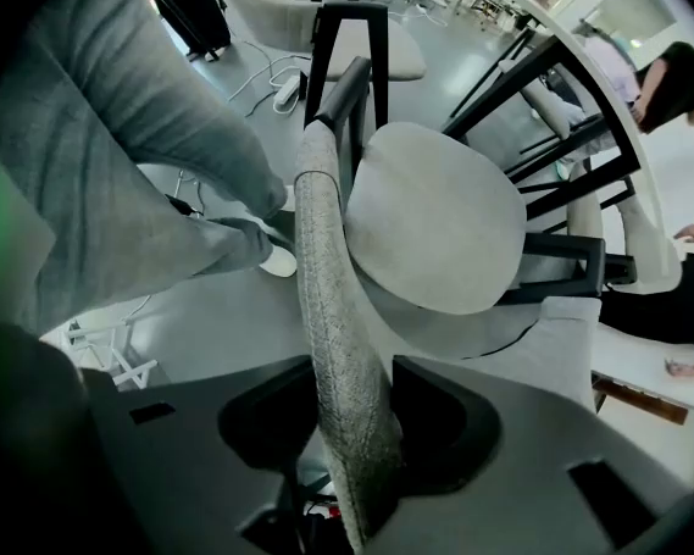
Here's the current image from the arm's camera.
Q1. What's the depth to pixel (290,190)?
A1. 67.4 centimetres or so.

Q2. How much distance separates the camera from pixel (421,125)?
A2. Estimated at 71.9 centimetres.

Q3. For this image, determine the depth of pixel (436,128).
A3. Estimated at 72.0 centimetres.

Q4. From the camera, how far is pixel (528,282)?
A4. Maybe 73.8 centimetres.

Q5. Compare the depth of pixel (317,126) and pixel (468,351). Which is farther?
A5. Pixel (468,351).

